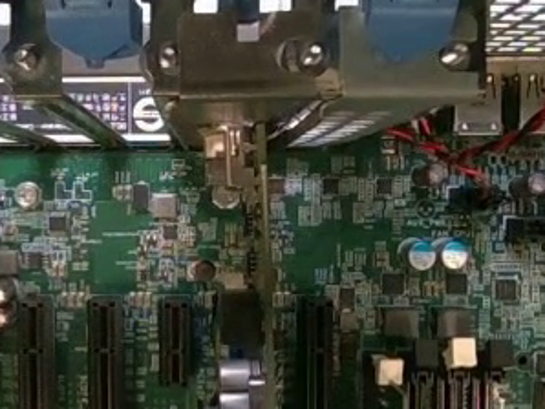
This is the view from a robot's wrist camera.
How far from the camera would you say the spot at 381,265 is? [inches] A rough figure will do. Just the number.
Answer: 9
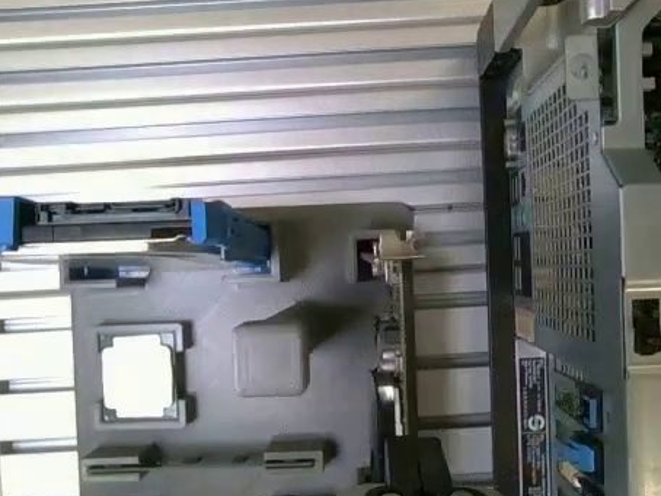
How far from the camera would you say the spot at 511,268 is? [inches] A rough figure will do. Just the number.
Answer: 14
